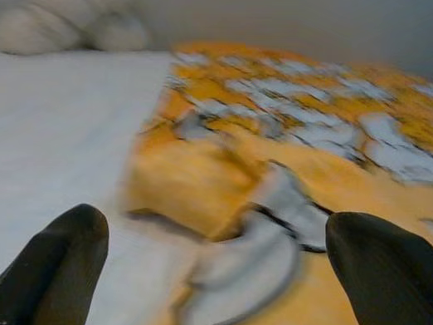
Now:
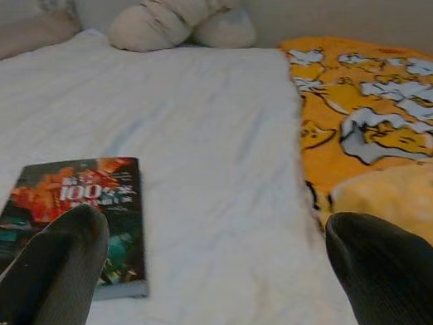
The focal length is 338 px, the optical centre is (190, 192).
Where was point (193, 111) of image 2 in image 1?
[53, 109]
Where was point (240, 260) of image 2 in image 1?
hidden
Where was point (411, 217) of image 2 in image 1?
[171, 180]
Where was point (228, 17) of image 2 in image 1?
[117, 21]
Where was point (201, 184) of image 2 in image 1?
[29, 172]
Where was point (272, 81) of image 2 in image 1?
[145, 80]
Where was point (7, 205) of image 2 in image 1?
out of view
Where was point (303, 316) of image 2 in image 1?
hidden
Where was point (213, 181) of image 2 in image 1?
[42, 169]
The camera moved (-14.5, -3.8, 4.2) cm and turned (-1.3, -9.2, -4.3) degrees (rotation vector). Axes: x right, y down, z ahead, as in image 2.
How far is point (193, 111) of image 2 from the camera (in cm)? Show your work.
In image 1: (53, 109)
Lens distortion: small
Corrected for the turn = (53, 109) rotated by (1.3, 9.2, 4.3) degrees = (119, 97)
Disparity in x = 119 - 193 = -74 px
Pixels from centre = 119 - 190 = -71 px
Depth = (focal length × move right - pixels from centre × move ahead) / disparity = (338 × (-14.5) - (-71) × 4.2) / (-74) = (-4901 - (-298.2)) / (-74) = -4602.8 / (-74) = 62.2 cm
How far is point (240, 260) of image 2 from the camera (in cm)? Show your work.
In image 1: hidden, so can't triangulate
Depth ≈ 30.5 cm
